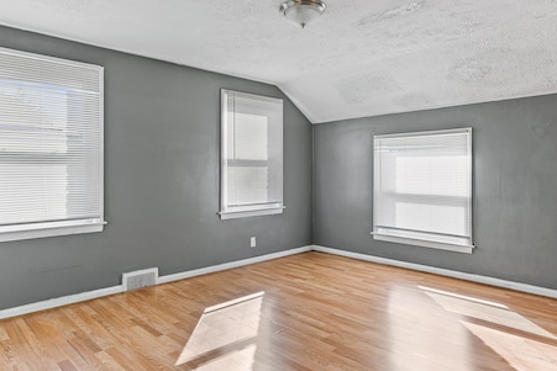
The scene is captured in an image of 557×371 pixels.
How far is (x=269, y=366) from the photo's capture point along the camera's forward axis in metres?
2.49

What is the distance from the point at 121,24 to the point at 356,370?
3216 millimetres

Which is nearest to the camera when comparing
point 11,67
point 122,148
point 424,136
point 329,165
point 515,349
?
point 515,349

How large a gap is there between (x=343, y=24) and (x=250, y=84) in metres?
2.20

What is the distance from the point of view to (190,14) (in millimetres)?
2979

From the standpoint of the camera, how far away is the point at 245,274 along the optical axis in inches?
185

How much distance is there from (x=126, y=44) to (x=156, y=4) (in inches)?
44.5

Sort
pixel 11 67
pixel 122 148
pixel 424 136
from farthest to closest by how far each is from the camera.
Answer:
pixel 424 136, pixel 122 148, pixel 11 67

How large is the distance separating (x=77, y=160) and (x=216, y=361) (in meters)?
2.33

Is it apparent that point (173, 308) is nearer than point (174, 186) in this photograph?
Yes

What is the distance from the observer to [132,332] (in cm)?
301

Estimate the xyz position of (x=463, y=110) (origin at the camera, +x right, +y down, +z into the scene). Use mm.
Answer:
(2192, -895, 4472)

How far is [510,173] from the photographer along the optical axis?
4.13 m

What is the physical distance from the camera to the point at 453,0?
268 centimetres

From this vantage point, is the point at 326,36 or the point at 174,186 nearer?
the point at 326,36

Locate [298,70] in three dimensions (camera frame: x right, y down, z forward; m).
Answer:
(0.25, -1.42, 4.65)

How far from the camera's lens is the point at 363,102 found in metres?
5.08

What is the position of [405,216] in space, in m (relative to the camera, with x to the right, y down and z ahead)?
(1.68, 0.40, 5.03)

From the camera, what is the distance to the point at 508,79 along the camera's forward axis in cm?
386

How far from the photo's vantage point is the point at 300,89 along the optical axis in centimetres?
530

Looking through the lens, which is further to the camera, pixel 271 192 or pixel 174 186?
pixel 271 192

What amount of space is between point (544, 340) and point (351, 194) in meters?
3.09

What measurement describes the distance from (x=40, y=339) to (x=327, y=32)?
3.39 metres
